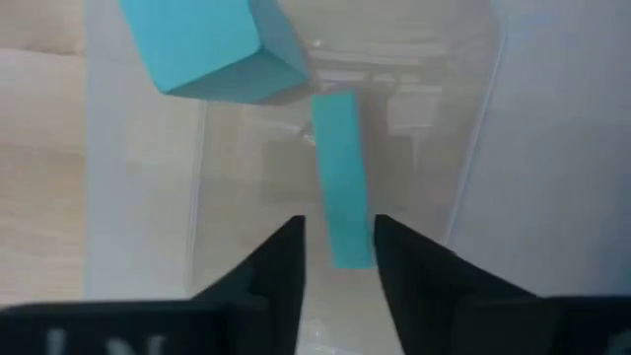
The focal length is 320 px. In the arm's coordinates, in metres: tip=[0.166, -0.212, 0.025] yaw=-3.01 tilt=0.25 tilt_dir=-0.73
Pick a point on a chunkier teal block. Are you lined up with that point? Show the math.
Chunkier teal block: pixel (210, 48)
Spot straight below the gripper: (345, 225)
Error right in the image ≈ -0.028 m
Error up in the image ≈ 0.052 m
Image right, in the arm's axes = (cos(yaw), sin(yaw)) = (cos(-3.01), sin(-3.01)) = (-0.991, -0.131)
Image up, in the arm's axes = (-sin(yaw), cos(yaw)) = (0.131, -0.991)
Move = error right * image right + error up * image up = -0.028 * (-0.991, -0.131) + 0.052 * (0.131, -0.991) = (0.035, -0.048) m
Target = tip + move = (0.166, -0.212) + (0.035, -0.048) = (0.201, -0.260) m
Length of the move = sqrt(0.035^2 + (-0.048)^2) = 0.059 m
Lined up (within 0.02 m)? 0.059 >= 0.02, so no
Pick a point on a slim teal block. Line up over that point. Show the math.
Slim teal block: pixel (339, 177)
Spot straight below the gripper: (345, 225)
Error right in the image ≈ -0.003 m
Error up in the image ≈ 0.017 m
Image right, in the arm's axes = (cos(yaw), sin(yaw)) = (cos(-3.01), sin(-3.01)) = (-0.991, -0.131)
Image up, in the arm's axes = (-sin(yaw), cos(yaw)) = (0.131, -0.991)
Move = error right * image right + error up * image up = -0.003 * (-0.991, -0.131) + 0.017 * (0.131, -0.991) = (0.005, -0.016) m
Target = tip + move = (0.166, -0.212) + (0.005, -0.016) = (0.171, -0.228) m
Length of the move = sqrt(0.005^2 + (-0.016)^2) = 0.017 m
Already lined up (within 0.02 m)? 0.017 < 0.02, so yes
